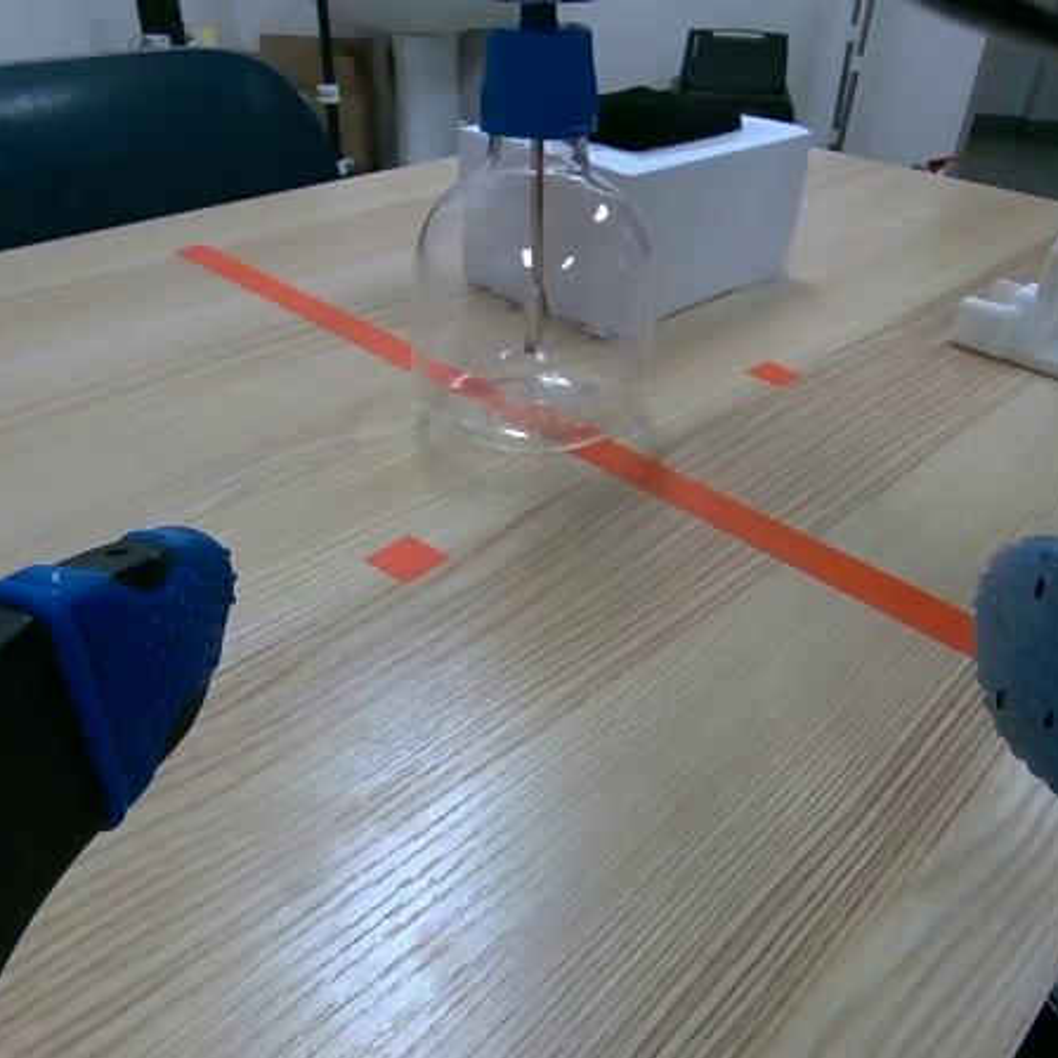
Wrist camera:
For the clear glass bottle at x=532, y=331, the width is 8.6 cm.
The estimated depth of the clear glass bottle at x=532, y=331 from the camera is 33.3 cm.
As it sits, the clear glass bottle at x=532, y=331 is 10.3 cm tall.
